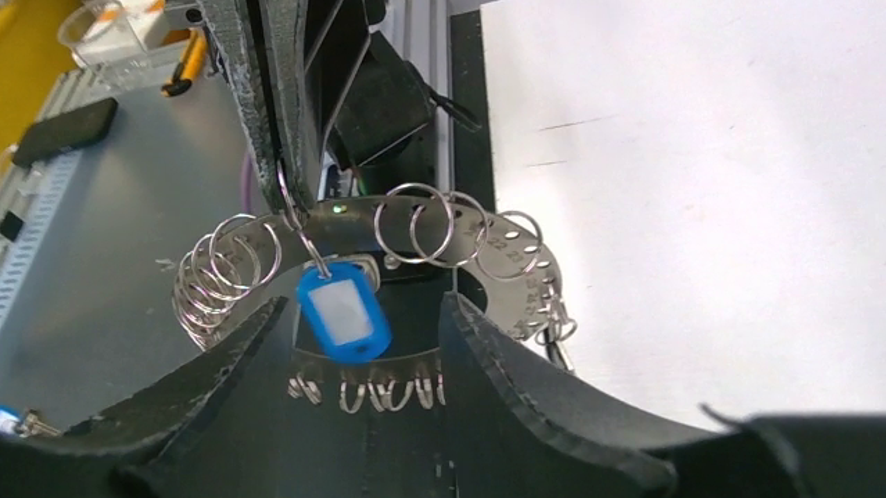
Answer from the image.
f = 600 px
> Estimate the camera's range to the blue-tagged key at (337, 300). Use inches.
Around 7.4 in
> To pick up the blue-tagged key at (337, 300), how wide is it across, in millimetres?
Around 22 mm
